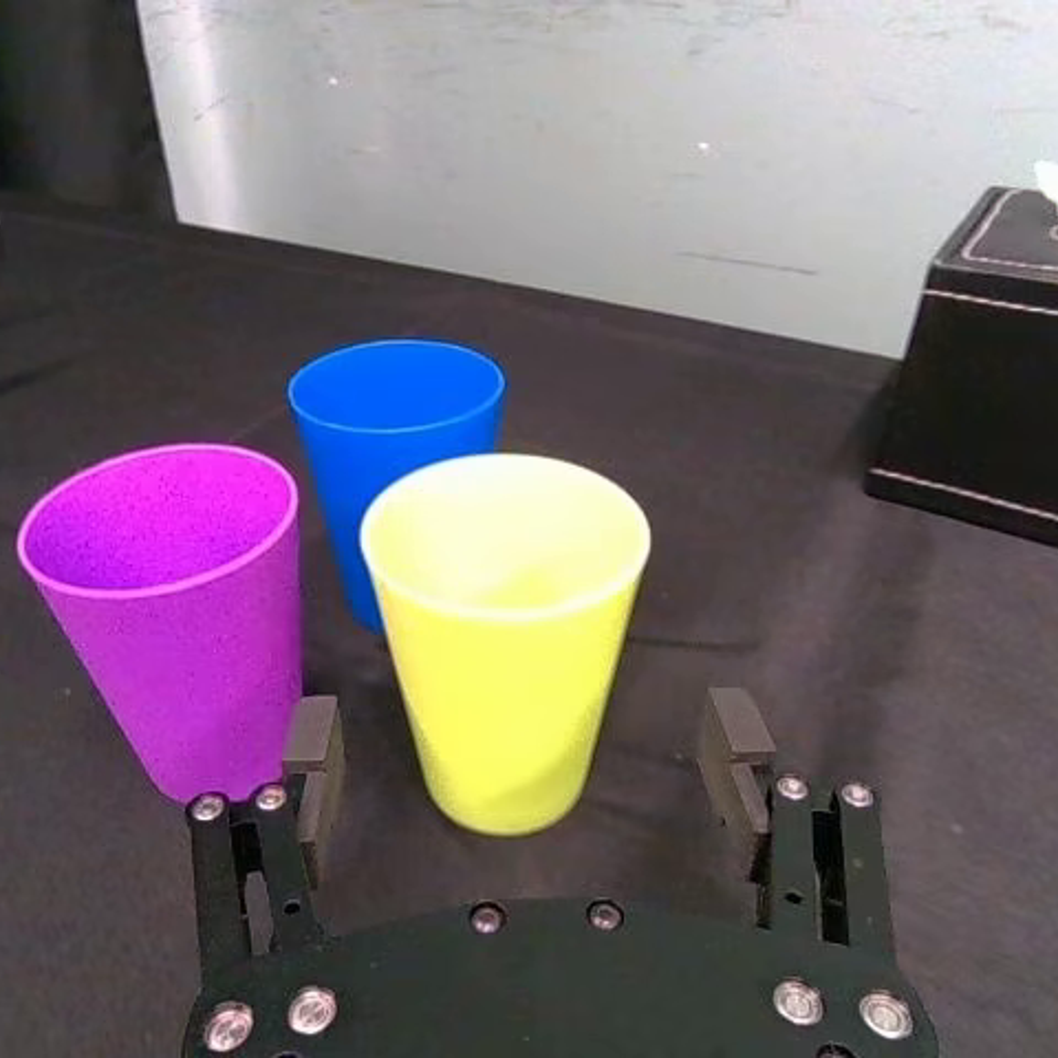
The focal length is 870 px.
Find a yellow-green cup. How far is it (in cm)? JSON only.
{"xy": [503, 640], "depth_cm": 16.7}
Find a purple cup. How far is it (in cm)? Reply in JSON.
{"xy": [175, 618], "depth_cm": 18.2}
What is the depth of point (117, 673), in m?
0.195
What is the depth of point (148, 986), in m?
0.193
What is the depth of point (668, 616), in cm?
29.3
